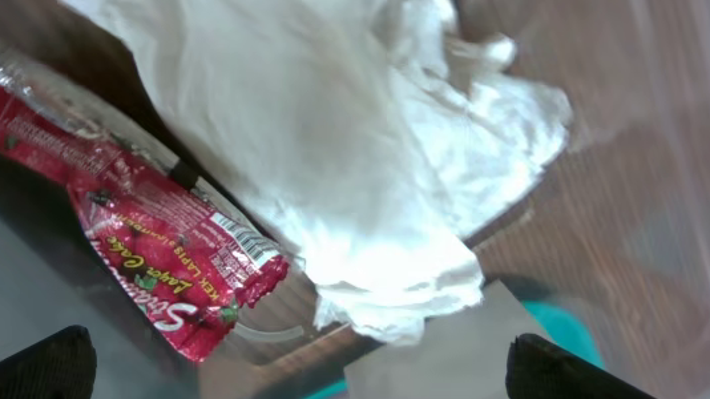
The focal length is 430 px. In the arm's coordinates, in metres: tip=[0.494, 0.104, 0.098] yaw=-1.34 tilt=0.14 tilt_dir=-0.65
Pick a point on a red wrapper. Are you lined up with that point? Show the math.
Red wrapper: at (193, 265)
Where the gripper would land: (279, 213)
Gap right in the image: about -0.036 m
Gap up in the image: about -0.025 m
Image right, in the arm's axes = (cos(yaw), sin(yaw)) = (cos(-1.34), sin(-1.34)) = (0.229, -0.973)
Image up, in the arm's axes = (-sin(yaw), cos(yaw)) = (0.973, 0.229)
Move = gap right * image right + gap up * image up = -0.036 * (0.229, -0.973) + (-0.025) * (0.973, 0.229) = (-0.033, 0.029) m
New position = tip + move = (0.494, 0.104) + (-0.033, 0.029) = (0.461, 0.133) m
Length of the move = sqrt((-0.033)^2 + 0.029^2) = 0.044 m
Lined up (within 0.02 m)? 0.044 >= 0.02, so no
